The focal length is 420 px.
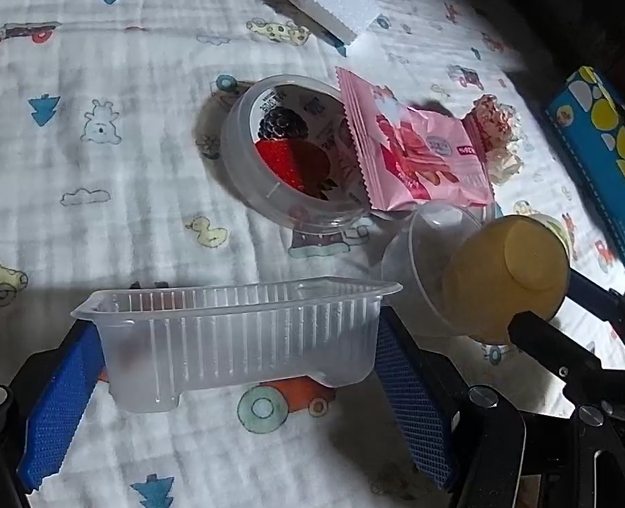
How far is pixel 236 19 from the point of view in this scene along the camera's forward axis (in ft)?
0.791

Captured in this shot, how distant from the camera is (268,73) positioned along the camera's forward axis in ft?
0.769

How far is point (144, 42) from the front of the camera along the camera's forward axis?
19.9cm

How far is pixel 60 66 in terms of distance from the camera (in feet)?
0.556

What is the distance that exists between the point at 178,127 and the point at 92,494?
172 millimetres

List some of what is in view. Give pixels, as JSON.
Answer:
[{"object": "round clear container", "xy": [291, 151]}, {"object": "clear ribbed plastic tray", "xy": [236, 337]}]

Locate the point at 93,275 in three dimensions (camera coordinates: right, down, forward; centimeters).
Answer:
(-8.6, 1.0, 14.9)

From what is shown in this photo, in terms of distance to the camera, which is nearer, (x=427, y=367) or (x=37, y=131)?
(x=427, y=367)

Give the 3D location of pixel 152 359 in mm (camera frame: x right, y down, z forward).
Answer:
(-39, 28, 97)

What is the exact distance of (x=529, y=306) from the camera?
186mm

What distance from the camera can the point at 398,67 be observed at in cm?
30.5

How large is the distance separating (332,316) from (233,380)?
0.031 m

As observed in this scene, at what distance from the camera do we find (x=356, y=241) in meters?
0.218

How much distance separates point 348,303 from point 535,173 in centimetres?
32.2

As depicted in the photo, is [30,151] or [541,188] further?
[541,188]

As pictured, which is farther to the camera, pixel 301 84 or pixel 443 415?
pixel 301 84

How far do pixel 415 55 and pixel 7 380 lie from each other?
0.366 m

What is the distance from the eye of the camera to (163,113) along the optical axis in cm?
19.0
